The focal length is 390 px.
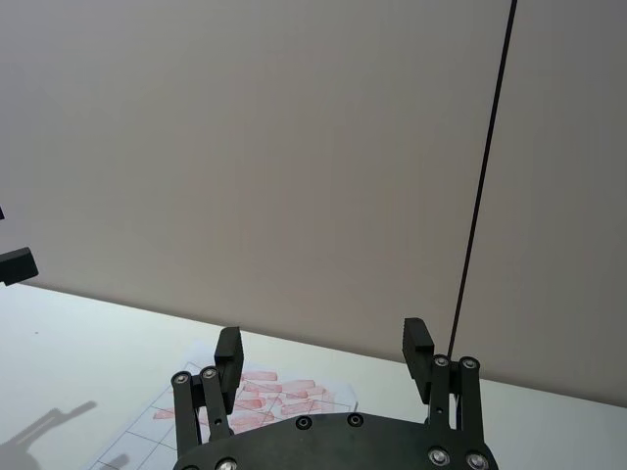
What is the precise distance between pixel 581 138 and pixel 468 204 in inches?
4.66

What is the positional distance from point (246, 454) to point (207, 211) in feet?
1.431

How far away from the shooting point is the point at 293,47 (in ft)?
1.379

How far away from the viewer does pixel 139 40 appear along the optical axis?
46.9 centimetres

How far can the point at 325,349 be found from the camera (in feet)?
1.509

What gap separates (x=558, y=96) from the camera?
1.191 ft

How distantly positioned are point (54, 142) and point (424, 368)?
0.605m

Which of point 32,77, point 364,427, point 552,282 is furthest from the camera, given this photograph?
point 32,77

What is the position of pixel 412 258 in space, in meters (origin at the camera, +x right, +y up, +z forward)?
(0.111, -0.027, 0.442)

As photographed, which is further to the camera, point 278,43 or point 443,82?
point 278,43

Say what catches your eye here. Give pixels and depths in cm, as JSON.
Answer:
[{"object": "paper", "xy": [279, 397], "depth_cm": 39.1}]

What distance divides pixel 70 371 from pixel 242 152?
309 millimetres

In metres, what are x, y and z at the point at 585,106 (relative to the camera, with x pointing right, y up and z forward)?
(0.254, 0.121, 0.359)

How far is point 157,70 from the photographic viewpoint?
47.3 centimetres

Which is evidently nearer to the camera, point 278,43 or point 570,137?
point 570,137

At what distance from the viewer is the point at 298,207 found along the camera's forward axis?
46.6cm

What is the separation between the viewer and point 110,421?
357 mm

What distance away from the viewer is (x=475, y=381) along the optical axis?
13.3 cm
